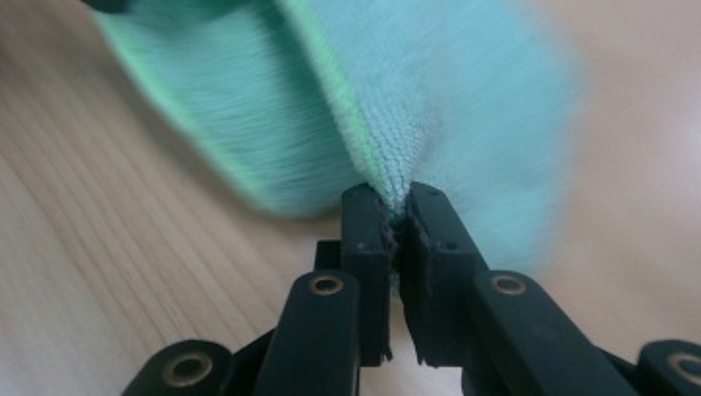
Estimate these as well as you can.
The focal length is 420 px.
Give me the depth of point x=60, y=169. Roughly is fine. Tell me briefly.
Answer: In camera coordinates, point x=60, y=169 has a depth of 17 centimetres.
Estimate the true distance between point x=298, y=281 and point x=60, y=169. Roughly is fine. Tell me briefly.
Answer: The 3D distance between point x=298, y=281 and point x=60, y=169 comes to 15 centimetres.
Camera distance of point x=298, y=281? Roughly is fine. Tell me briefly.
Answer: Looking through the camera, point x=298, y=281 is about 7 centimetres away.
